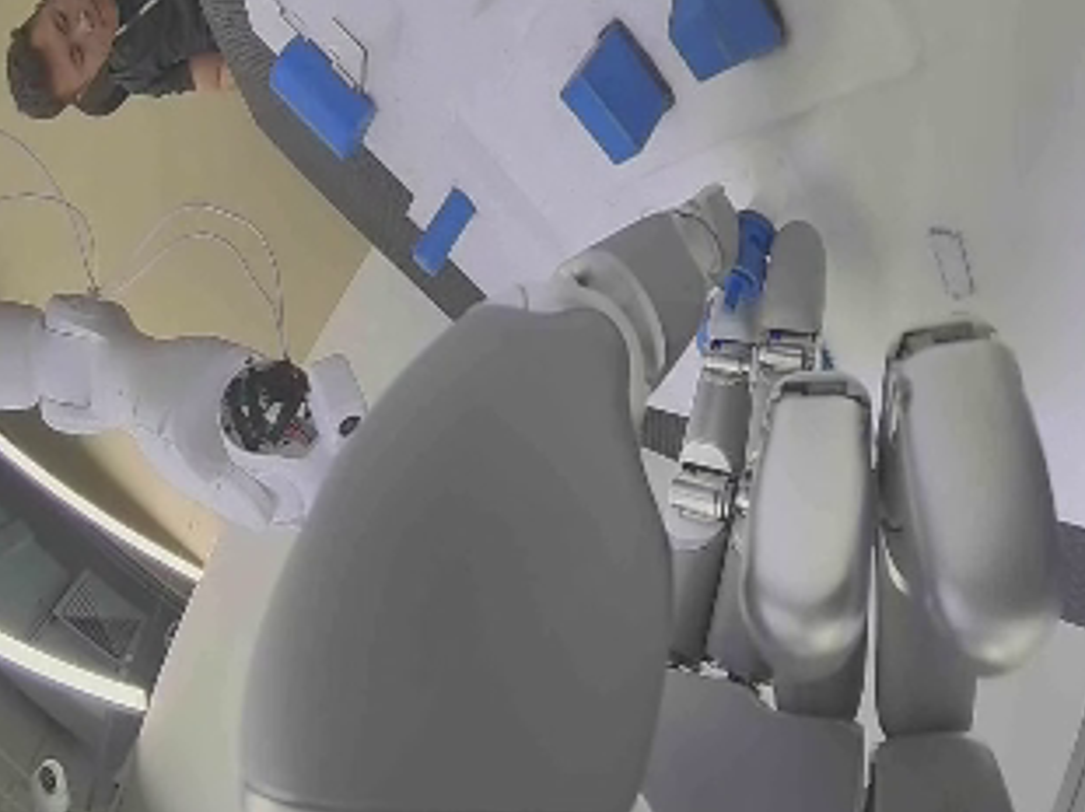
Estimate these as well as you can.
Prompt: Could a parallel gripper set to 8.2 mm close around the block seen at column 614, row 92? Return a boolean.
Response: false

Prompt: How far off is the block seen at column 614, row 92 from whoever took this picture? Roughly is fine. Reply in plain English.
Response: It's 99 mm away.

